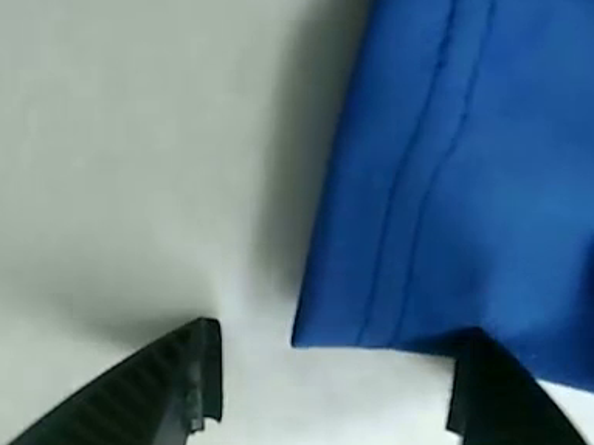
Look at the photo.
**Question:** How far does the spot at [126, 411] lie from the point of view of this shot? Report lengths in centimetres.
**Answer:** About 10.0 cm.

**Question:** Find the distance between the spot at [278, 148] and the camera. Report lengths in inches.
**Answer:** About 4.3 in.

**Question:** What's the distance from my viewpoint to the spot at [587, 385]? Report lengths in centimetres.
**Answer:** About 12.2 cm.

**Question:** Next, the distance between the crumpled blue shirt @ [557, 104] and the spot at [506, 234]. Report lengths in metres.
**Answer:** About 0.021 m.

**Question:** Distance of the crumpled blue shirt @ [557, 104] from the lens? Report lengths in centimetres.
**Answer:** About 11.0 cm.

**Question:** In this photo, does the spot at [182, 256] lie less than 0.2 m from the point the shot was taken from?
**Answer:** Yes.

